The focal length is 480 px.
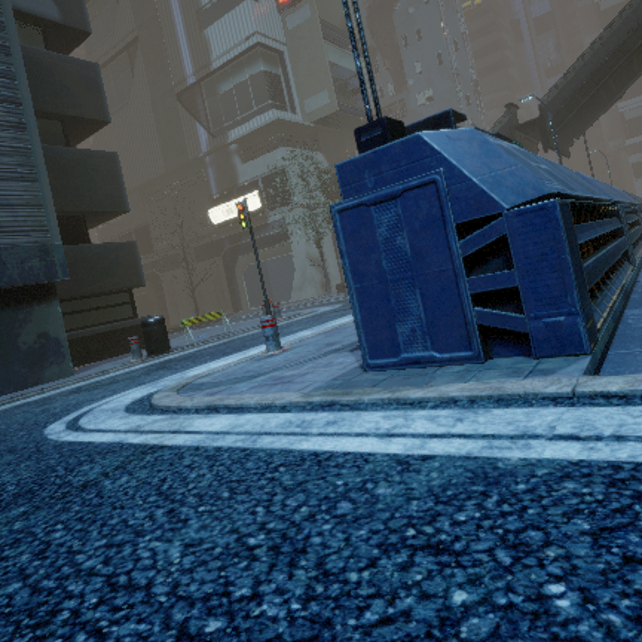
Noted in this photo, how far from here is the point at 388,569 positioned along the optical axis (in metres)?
1.59

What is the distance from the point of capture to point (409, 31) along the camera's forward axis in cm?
4370

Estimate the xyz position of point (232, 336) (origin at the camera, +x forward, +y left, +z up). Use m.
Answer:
(13.46, 2.38, -0.36)

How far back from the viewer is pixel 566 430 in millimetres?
2258

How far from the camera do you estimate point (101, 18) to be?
40249 millimetres

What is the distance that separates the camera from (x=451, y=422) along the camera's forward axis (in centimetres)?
274

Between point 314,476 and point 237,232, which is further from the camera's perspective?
point 237,232

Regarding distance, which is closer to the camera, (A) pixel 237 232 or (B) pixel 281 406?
(B) pixel 281 406

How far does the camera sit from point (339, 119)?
3277 cm

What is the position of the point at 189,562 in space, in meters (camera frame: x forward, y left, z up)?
(1.96, 0.49, -0.91)

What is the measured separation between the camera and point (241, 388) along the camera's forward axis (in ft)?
17.4

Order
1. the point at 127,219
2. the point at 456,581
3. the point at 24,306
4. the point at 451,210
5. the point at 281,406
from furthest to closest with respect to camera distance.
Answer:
1. the point at 127,219
2. the point at 24,306
3. the point at 281,406
4. the point at 451,210
5. the point at 456,581

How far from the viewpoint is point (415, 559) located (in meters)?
1.61

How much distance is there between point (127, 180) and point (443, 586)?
45.2 m

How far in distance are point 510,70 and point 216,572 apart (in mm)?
81699

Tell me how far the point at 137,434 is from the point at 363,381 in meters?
1.98

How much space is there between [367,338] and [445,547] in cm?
296

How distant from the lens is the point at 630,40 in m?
17.8

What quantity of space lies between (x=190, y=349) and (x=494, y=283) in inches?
370

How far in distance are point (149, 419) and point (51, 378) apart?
7.52 meters

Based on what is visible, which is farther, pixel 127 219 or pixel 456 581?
pixel 127 219

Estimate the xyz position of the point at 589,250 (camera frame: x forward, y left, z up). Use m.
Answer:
(5.41, -3.22, 0.85)

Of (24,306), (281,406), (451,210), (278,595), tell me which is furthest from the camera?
(24,306)
